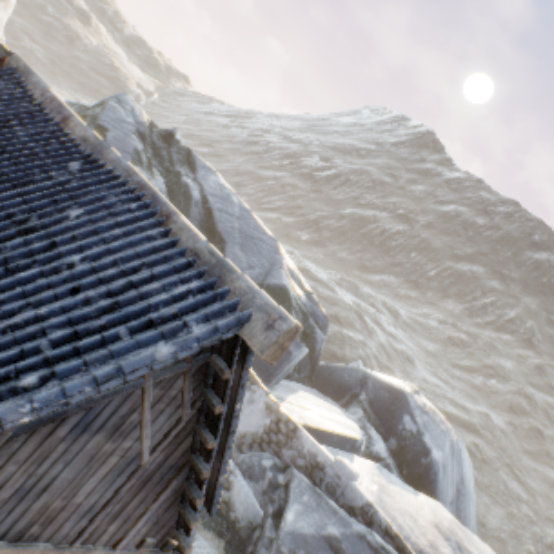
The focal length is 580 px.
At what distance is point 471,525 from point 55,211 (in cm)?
3036

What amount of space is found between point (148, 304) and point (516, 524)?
138 feet

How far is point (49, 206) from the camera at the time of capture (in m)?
6.50

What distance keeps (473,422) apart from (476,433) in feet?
4.16

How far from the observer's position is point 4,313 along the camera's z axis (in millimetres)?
5221

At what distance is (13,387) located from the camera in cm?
459

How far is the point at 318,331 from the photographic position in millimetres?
27179

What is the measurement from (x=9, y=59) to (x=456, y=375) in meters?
59.4

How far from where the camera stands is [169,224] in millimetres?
6250

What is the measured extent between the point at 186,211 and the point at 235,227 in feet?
7.09

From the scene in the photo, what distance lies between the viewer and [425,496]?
22.3m

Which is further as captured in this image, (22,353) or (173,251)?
(173,251)

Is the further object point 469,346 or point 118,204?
point 469,346

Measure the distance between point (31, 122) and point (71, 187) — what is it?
204cm

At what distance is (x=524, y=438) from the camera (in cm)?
5639

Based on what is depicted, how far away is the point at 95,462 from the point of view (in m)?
5.85

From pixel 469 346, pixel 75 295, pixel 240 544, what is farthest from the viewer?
pixel 469 346

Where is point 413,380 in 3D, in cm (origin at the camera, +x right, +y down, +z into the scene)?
(1240, 895, 5199)

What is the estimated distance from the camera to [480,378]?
64.3 m

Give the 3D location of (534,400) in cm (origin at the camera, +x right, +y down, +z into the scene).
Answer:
(2973, 1394, 6516)

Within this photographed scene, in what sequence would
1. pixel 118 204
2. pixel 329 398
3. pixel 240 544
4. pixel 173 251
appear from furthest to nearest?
pixel 329 398 → pixel 240 544 → pixel 118 204 → pixel 173 251

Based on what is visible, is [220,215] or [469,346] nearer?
[220,215]

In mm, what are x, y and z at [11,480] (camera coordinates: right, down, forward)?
(-2078, 1590, 5374)
